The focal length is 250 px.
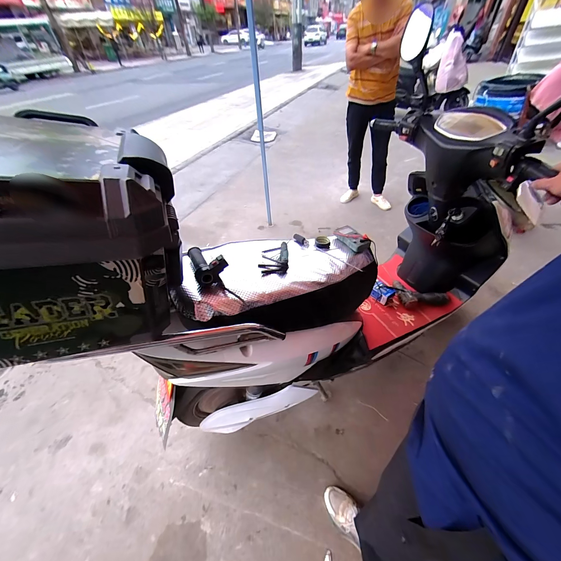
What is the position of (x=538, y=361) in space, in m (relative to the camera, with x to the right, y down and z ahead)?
(0.197, 0.062, 0.191)

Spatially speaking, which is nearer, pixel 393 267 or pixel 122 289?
pixel 122 289

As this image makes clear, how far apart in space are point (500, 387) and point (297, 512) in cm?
102.6

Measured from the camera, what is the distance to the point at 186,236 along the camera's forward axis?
2026 mm

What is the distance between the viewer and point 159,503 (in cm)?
92.7

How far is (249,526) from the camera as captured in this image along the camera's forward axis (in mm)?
885

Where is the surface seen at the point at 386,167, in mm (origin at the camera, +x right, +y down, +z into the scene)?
(914, -979, 2158)

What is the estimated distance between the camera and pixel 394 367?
1.21m

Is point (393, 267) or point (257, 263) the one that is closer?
point (257, 263)

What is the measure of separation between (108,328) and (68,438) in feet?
3.69

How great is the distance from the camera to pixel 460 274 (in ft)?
3.36

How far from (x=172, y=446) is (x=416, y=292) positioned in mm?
1250

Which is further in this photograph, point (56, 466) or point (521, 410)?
point (56, 466)

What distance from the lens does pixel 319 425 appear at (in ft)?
3.66

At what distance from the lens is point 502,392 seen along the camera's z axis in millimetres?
220

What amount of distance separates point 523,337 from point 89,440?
4.700 feet

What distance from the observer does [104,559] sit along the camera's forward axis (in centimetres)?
82.1

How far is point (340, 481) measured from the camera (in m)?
0.96

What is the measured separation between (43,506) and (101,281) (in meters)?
1.21

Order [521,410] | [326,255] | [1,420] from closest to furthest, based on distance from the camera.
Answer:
1. [521,410]
2. [326,255]
3. [1,420]

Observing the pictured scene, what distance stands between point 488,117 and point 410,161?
1787mm

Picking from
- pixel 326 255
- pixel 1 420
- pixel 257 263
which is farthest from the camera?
pixel 1 420

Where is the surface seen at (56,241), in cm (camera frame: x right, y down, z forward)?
(-24.1, -4.1, 26.9)
